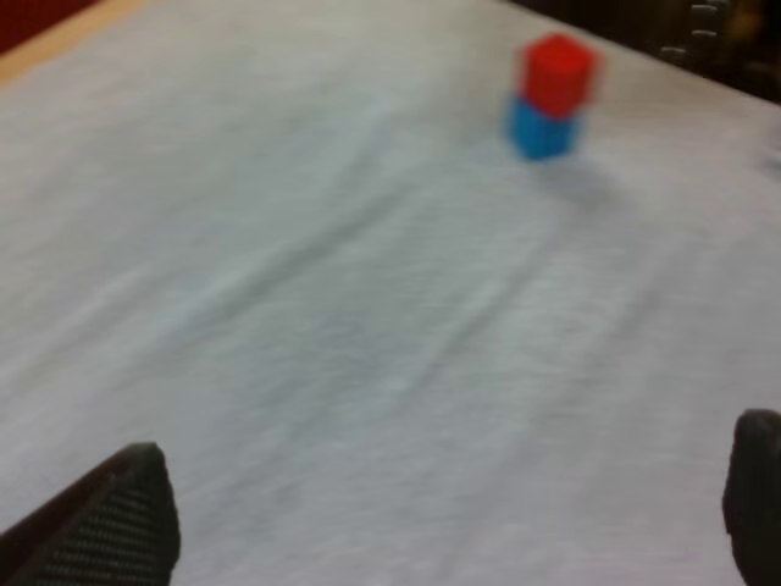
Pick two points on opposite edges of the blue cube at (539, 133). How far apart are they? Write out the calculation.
Physical span ≈ 5.0 cm
Opposite edges: (509, 124), (574, 143)
Apparent span = √((574 - 509)² + (143 - 124)²) = 68 px
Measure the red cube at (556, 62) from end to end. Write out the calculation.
Physical span ≈ 5.6 cm
Opposite edges: (544, 112), (563, 35)
Apparent span = √((563 - 544)² + (112 - 35)²) = 79 px
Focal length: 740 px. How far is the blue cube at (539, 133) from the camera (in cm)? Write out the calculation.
Depth = focal length × physical span / apparent span = 740 × 5.0 / 68 = 54.4 cm
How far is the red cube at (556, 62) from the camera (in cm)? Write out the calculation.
Depth = focal length × physical span / apparent span = 740 × 5.6 / 79 = 52.5 cm
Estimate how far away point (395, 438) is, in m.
0.416
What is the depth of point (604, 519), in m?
0.387
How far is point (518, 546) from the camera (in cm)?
37.8
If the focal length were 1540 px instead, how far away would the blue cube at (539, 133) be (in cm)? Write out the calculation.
Depth = focal length × physical span / apparent span = 1540 × 5.0 / 68 = 113.2 cm
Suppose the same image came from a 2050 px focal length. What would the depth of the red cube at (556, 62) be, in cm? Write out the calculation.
Depth = focal length × physical span / apparent span = 2050 × 5.6 / 79 = 145.3 cm
